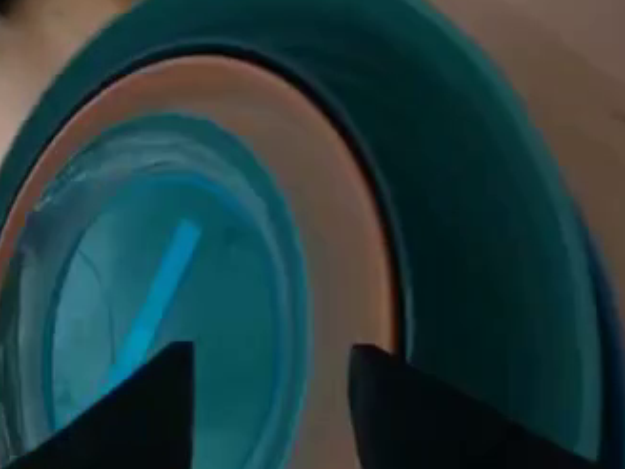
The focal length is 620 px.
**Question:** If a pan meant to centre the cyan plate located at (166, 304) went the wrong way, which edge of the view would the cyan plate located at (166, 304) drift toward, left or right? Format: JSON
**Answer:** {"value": "left"}

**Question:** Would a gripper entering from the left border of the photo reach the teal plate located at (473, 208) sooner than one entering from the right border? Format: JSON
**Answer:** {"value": "no"}

